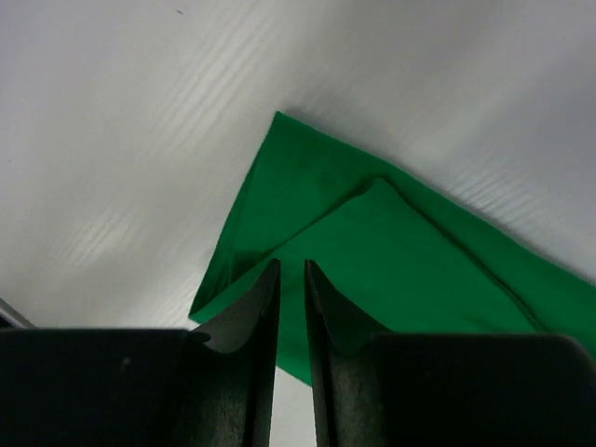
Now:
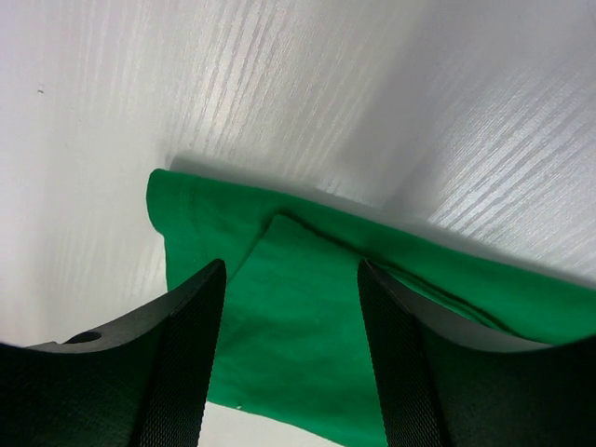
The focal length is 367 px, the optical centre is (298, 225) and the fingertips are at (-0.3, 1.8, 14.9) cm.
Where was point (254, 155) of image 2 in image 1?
[368, 121]
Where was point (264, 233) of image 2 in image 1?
[362, 192]
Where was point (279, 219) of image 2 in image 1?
[381, 183]
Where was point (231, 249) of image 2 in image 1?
[312, 202]
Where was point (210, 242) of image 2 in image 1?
[296, 191]
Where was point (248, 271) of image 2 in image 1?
[323, 226]
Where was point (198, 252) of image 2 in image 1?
[278, 200]
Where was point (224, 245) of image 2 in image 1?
[309, 197]
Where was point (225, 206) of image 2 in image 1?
[336, 159]
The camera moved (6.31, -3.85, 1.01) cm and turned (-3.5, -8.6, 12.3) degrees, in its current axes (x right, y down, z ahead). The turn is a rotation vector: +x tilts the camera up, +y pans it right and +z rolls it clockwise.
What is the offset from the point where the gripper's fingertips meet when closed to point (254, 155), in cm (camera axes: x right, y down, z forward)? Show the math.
Same point in image 1: (368, 121)
Lens distortion: small
With the camera's turn undone = (368, 121) rotated by (3.5, 8.6, -12.3) degrees = (401, 73)
Disparity in x = 401 − 254 = 147 px
Pixels from centre = 401 − 298 = 103 px
Depth = (focal length × move right − pixels from centre × move ahead) / disparity = (367 × 6.31 − 103 × 1.01) / 147 = (2315.77 − 104.03) / 147 = 2211.74 / 147 = 15.0 cm
Right of the camera = (x − centre x) × depth / focal length = (254 − 298) × 15.0 / 367 = -1.8 cm
Down from the camera = (y − centre y) × depth / focal length = (155 − 225) × 15.0 / 367 = -2.9 cm
From the fingertips = (right, down, depth) − fingertips = (-1.8, -2.9, 15.0) − (-0.3, 1.8, 14.9) = (-1.5, -4.7, 0.1) cm
Is that point where the fingertips would close? no
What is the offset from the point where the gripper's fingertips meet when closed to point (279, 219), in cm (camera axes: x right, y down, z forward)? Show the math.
Same point in image 1: (381, 183)
Lens distortion: small
With the camera's turn undone = (381, 183) rotated by (3.5, 8.6, -12.3) degrees = (428, 134)
Disparity in x = 428 − 279 = 149 px
Pixels from centre = 428 − 298 = 130 px
Depth = (focal length × move right − pixels from centre × move ahead) / disparity = (367 × 6.31 − 130 × 1.01) / 149 = (2315.77 − 131.3) / 149 = 2184.47 / 149 = 14.7 cm
Right of the camera = (x − centre x) × depth / focal length = (279 − 298) × 14.7 / 367 = -0.8 cm
Down from the camera = (y − centre y) × depth / focal length = (219 − 225) × 14.7 / 367 = -0.2 cm
From the fingertips = (right, down, depth) − fingertips = (-0.8, -0.2, 14.7) − (-0.3, 1.8, 14.9) = (-0.5, -2.0, -0.2) cm
Is that point where the fingertips would close? maybe
